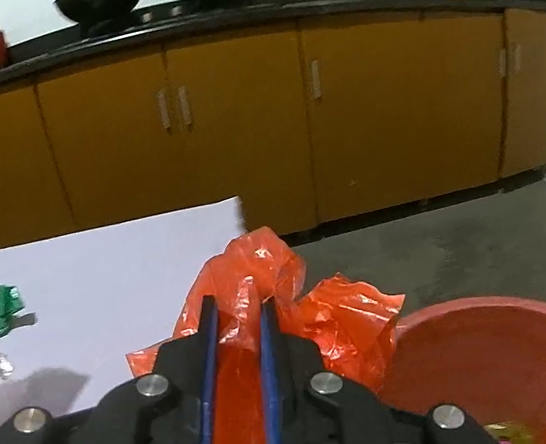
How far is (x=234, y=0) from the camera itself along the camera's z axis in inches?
46.69

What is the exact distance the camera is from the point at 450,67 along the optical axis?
1169 mm

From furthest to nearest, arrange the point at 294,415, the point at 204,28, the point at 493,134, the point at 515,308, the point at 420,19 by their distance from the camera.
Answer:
the point at 493,134 → the point at 420,19 → the point at 204,28 → the point at 515,308 → the point at 294,415

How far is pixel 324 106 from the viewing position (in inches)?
45.01

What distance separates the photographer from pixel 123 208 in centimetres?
114.4

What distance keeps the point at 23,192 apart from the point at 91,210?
0.227 meters

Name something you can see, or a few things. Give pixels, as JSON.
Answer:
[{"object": "orange plastic bag", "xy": [283, 298]}]

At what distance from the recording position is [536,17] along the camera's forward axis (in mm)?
1134

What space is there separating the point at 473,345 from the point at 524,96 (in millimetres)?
1358

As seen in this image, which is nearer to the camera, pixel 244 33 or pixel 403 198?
pixel 244 33

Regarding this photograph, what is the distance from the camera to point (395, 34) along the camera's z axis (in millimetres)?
1085

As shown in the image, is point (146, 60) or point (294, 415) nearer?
point (294, 415)

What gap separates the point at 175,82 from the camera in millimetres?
1019

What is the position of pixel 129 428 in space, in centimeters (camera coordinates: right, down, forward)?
(-2.5, 3.8, 6.3)

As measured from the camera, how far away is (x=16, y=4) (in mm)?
1203

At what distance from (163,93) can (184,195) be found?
1.019 ft

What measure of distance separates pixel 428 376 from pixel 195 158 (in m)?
0.928

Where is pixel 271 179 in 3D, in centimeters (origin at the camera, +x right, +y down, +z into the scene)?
(-0.4, -12.9, 121.4)
